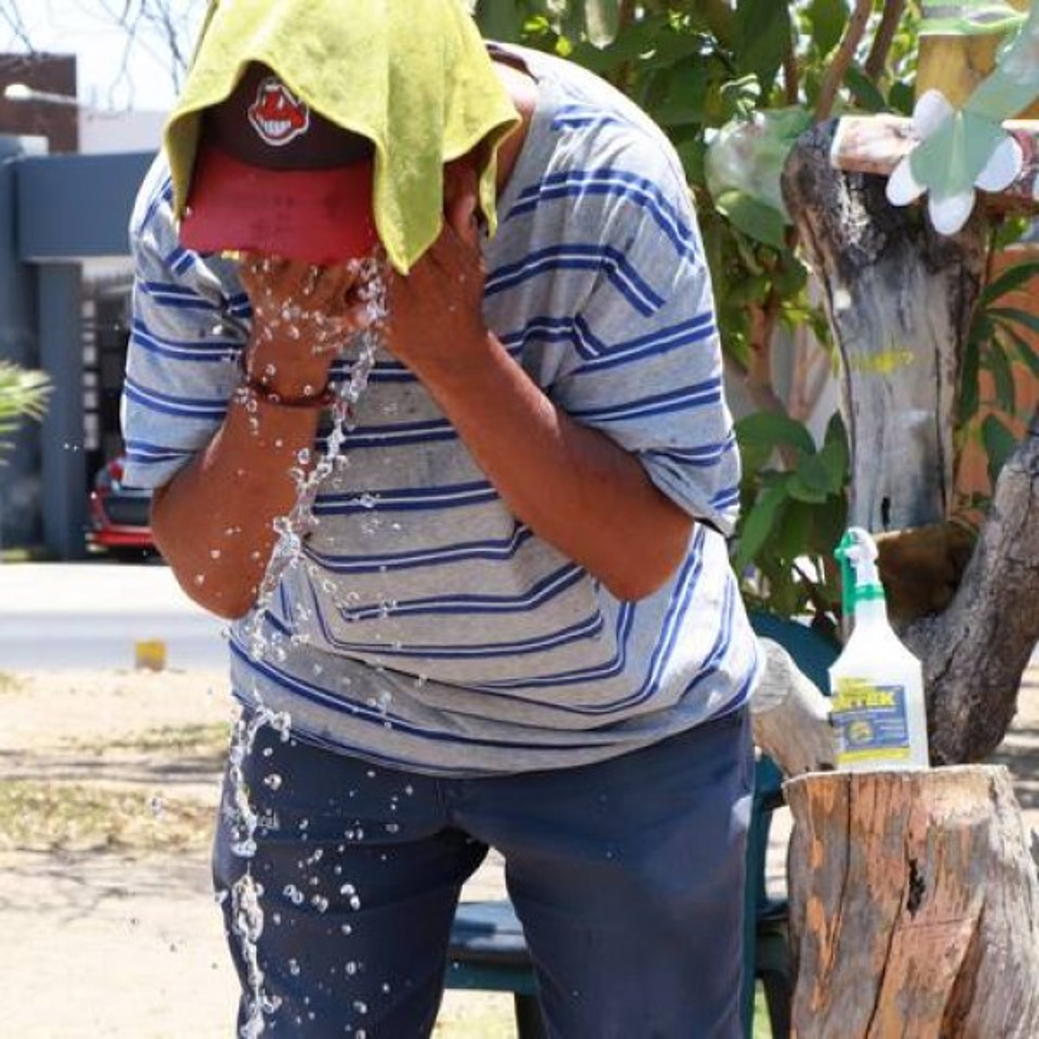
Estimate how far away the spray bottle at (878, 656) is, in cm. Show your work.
Edge pixels: (863, 529), (878, 770)
Real size ≈ 27.9 cm
Size in the image = √((878 - 863)² + (770 - 529)²) = 241 px
Focal length ≈ 4330 px
Depth = focal length · real size / size in the image = 4330 · 27.9 / 241 = 501.3 cm
